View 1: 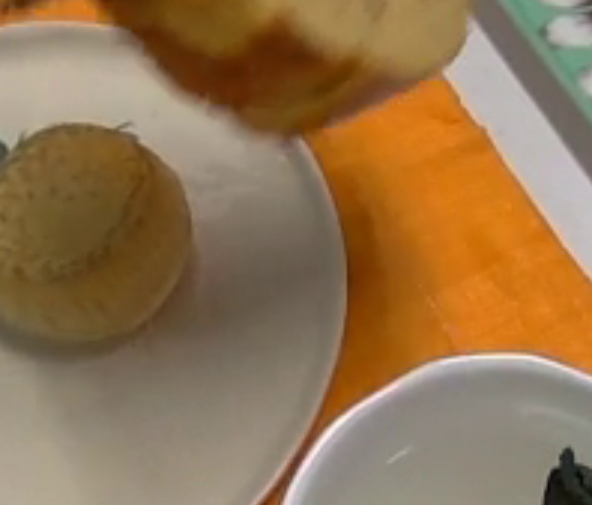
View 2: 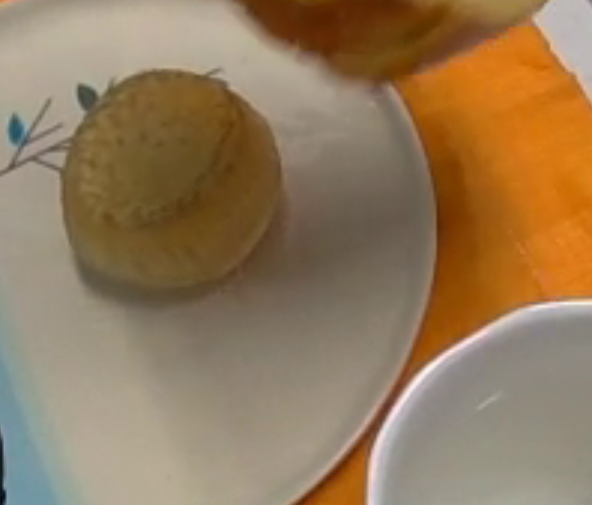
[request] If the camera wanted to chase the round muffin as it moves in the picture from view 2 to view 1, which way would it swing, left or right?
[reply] left
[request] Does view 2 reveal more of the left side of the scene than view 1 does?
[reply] yes
